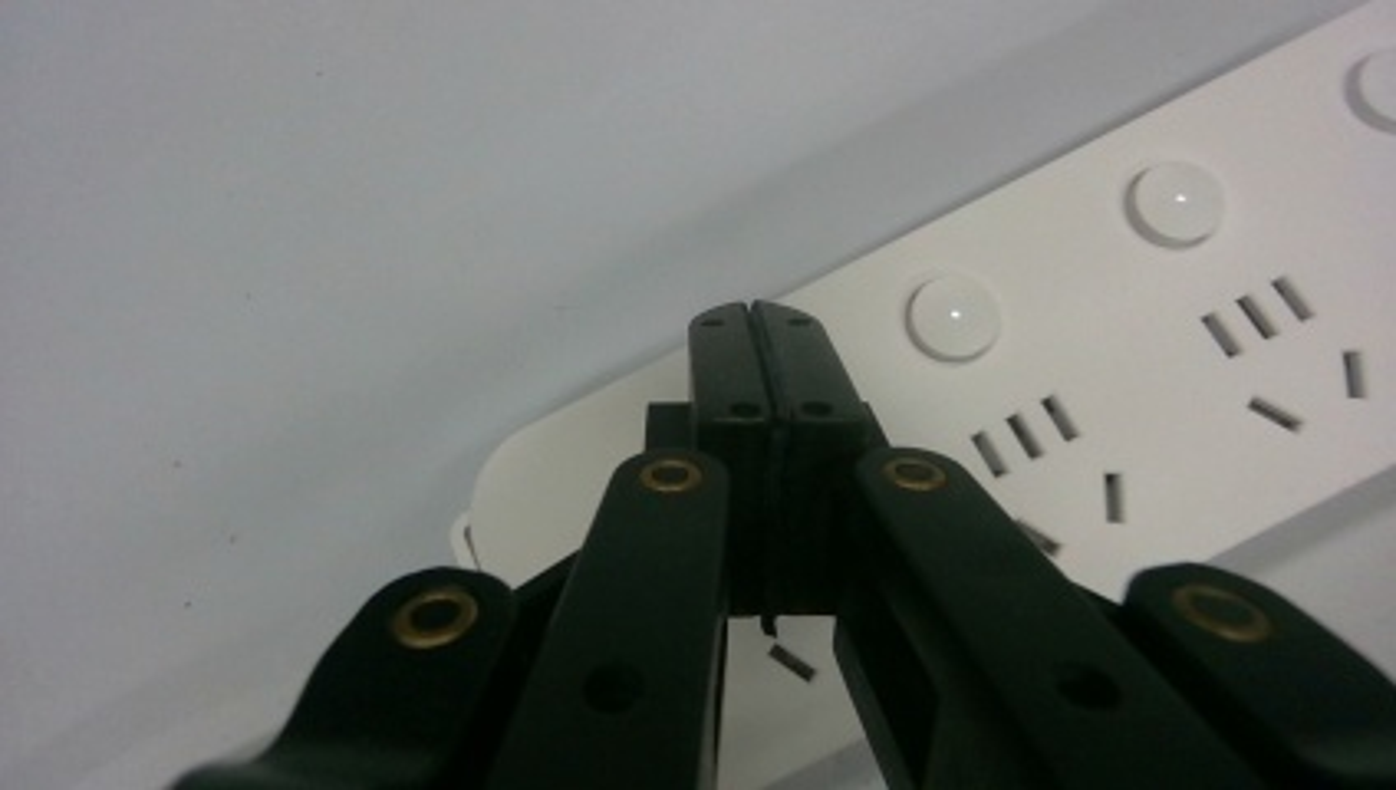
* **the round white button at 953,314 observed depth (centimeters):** 11.8
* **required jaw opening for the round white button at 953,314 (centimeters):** 1.5
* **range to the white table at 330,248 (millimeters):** 172
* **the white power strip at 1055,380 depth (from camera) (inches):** 4.6
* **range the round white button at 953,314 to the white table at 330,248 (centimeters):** 14.3
